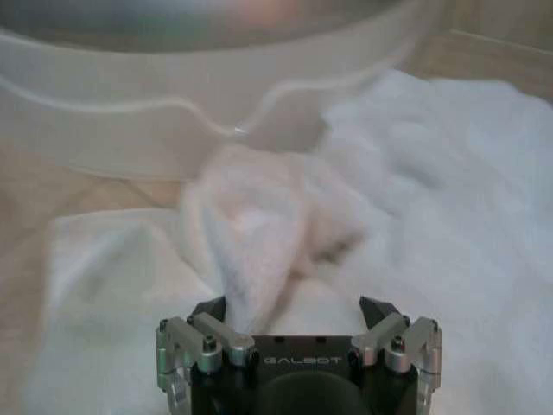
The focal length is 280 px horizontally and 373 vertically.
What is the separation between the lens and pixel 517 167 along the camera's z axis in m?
0.352
